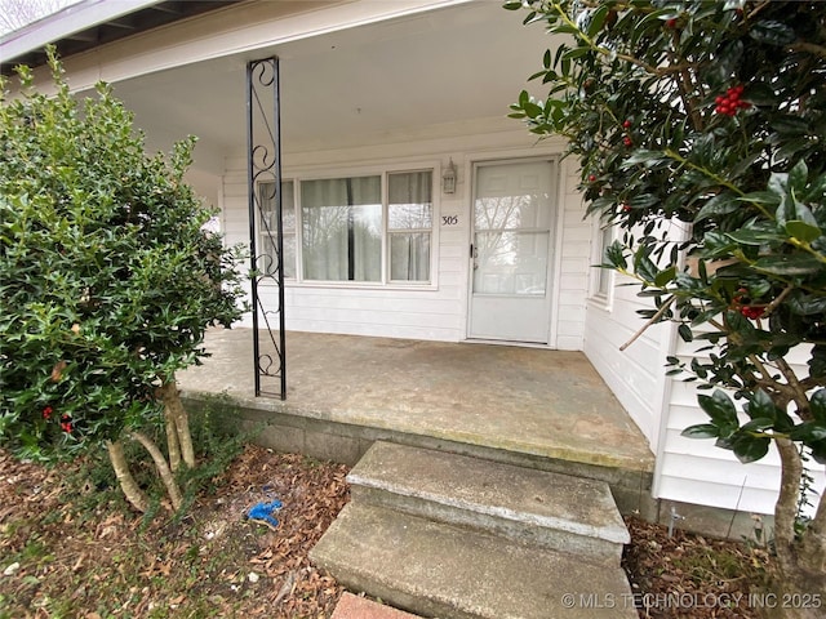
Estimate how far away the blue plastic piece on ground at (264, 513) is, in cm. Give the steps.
Edges: (245, 513), (277, 513)
Real size ≈ 16.3 cm
Apparent size = 277 - 245 = 32 px
Focal length ≈ 340 px
Depth = focal length × real size / apparent size = 340 × 16.3 / 32 = 173.2 cm
